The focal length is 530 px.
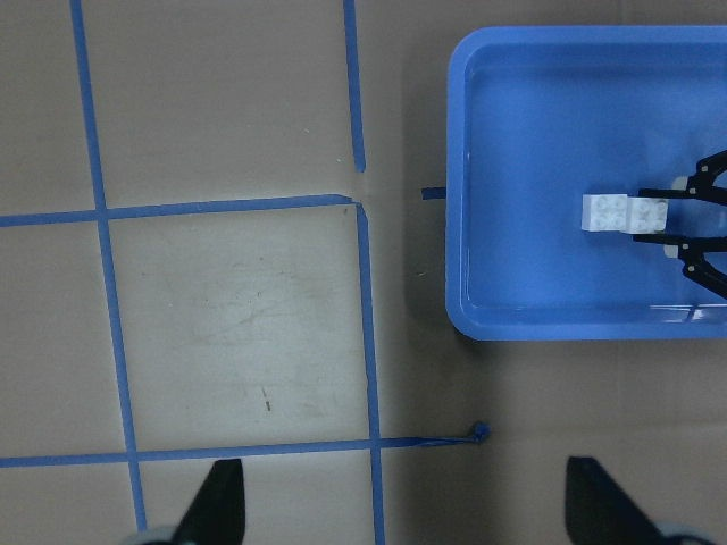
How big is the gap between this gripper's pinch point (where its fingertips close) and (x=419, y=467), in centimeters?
38.6

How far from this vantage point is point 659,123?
46.9 cm

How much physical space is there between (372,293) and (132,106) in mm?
277

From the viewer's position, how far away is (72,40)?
1.531 feet

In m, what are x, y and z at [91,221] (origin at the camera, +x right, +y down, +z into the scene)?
(-0.258, -0.046, 0.490)

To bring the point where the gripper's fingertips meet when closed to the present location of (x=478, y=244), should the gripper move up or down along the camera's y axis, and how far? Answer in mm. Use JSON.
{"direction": "up", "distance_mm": 84}

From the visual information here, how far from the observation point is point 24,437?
20.47 inches

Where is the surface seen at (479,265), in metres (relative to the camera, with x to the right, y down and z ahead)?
(0.104, -0.006, 0.488)

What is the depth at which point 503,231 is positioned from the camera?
0.484 m

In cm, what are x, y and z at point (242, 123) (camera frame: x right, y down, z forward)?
(-11.4, -13.5, 47.5)

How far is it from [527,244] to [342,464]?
279 millimetres

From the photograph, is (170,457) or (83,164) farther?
(170,457)

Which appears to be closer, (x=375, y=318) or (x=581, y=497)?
(x=581, y=497)

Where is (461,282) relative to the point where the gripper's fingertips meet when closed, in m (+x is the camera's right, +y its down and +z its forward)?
(0.070, -0.049, 0.302)

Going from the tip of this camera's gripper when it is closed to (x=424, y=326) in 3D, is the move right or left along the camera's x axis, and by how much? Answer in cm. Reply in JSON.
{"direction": "right", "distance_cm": 4.1}

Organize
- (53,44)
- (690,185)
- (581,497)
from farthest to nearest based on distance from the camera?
(53,44)
(690,185)
(581,497)

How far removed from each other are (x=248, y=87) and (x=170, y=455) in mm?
362

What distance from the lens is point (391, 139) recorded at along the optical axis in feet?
1.559

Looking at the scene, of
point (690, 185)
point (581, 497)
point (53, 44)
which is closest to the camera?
point (581, 497)

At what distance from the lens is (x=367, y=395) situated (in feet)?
1.672

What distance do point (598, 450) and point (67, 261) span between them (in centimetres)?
54.2

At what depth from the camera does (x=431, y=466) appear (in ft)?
1.704

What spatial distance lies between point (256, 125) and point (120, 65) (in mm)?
131

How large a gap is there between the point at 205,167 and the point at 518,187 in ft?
0.941

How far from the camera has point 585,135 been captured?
47.1 cm

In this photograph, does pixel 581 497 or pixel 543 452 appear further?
pixel 543 452

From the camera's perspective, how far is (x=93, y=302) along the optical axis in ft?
1.642
